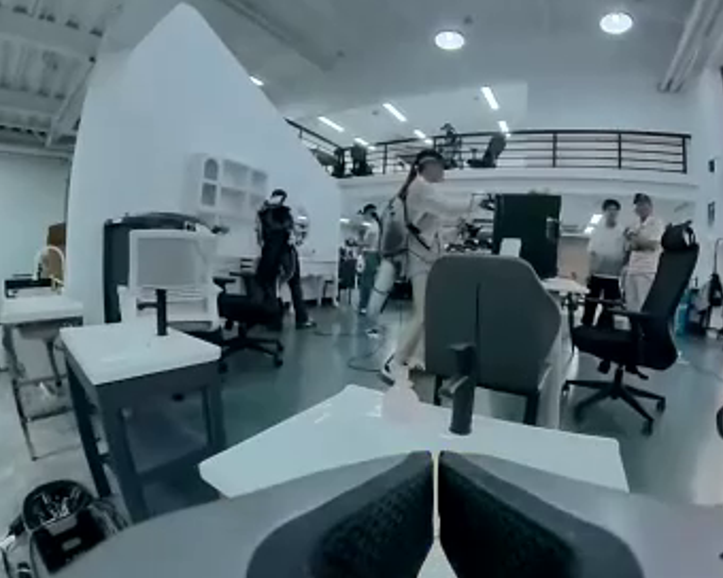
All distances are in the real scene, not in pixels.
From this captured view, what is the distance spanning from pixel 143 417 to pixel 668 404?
9.506ft

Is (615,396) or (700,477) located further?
(615,396)

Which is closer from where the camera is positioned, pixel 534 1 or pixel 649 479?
pixel 649 479

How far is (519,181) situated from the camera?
17.904 ft

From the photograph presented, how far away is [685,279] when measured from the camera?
1132 mm

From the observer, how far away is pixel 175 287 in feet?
5.81

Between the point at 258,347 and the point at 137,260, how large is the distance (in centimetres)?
111.2

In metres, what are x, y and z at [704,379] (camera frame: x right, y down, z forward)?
(2.793, 0.771, 1.679)

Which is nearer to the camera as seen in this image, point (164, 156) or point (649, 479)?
point (649, 479)

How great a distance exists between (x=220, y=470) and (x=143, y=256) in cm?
153.4

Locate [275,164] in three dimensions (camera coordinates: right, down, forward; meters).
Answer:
(-1.264, -1.761, 4.505)

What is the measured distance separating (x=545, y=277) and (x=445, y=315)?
3.226ft

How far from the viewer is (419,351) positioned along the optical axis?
225.7 centimetres

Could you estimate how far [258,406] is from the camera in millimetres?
1729

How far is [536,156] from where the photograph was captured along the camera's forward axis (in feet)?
17.79

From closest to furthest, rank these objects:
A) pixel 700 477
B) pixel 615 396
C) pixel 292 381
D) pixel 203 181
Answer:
pixel 700 477
pixel 615 396
pixel 292 381
pixel 203 181

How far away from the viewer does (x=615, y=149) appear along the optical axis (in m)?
4.50

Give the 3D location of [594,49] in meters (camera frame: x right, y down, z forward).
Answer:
(4.079, -4.587, 4.171)

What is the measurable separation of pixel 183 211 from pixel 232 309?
168.5 centimetres

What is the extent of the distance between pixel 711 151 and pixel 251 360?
6.96m

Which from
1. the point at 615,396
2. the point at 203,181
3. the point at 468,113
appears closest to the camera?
the point at 615,396

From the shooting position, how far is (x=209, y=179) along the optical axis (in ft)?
11.81

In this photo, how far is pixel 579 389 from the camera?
1.81m
